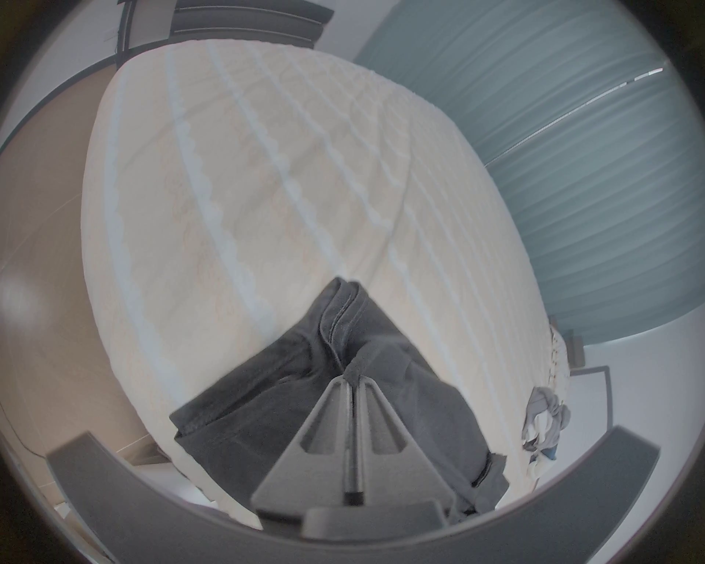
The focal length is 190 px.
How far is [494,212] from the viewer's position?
576 mm

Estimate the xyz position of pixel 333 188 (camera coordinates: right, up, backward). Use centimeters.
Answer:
(-2.0, 10.0, -19.2)

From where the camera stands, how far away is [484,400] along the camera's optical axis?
0.255 meters

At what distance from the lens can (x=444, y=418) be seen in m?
0.176

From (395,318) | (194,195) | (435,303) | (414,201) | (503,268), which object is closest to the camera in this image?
(194,195)

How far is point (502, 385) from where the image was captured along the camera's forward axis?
0.303 metres

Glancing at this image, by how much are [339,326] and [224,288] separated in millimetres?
88

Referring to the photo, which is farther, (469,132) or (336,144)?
(469,132)

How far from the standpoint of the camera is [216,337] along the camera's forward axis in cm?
10.9

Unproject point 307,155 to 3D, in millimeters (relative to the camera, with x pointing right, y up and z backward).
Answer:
(-49, 140, -185)

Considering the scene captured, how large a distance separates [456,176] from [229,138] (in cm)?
51.6

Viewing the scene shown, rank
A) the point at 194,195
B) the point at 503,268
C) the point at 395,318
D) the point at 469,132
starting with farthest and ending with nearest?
the point at 469,132 → the point at 503,268 → the point at 395,318 → the point at 194,195

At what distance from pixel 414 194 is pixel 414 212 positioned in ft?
0.136

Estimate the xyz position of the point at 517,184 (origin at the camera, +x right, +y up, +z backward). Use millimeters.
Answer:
(1172, 695, -986)

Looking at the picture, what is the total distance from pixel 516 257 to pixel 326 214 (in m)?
0.832

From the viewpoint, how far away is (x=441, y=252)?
0.274m

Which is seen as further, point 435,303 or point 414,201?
point 414,201

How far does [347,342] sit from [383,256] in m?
0.104

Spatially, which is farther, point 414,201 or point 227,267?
point 414,201

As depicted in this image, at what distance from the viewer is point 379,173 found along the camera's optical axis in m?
0.241

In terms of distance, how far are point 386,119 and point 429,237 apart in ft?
0.932

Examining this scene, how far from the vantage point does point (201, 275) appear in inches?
4.41

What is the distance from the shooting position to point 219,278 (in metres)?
0.119
